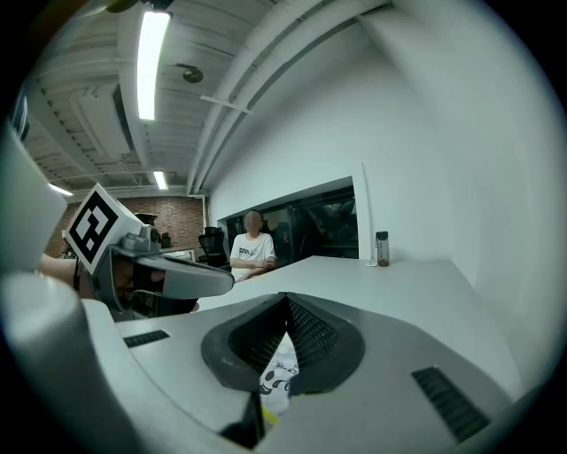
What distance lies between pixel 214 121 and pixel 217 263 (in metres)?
1.90

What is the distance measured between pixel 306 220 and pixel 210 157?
6.767ft

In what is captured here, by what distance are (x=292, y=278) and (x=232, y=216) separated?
2.49m

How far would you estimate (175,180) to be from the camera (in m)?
3.51

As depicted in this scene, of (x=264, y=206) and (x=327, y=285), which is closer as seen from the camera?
(x=327, y=285)

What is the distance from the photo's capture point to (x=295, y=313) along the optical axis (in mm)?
87

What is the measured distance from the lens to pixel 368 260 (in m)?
0.80

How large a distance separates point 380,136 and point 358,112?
286 mm

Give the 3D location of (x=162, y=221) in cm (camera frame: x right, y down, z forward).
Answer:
(-384.4, -20.8, 331.9)

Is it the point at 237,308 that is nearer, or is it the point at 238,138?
the point at 237,308

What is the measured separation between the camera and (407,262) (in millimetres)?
602

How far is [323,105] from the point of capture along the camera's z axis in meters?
0.95

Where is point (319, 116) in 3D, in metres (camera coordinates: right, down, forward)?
(0.314, -1.027, 1.004)

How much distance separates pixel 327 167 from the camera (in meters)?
1.02

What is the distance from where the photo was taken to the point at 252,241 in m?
1.37

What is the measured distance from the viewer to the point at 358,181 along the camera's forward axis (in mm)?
846
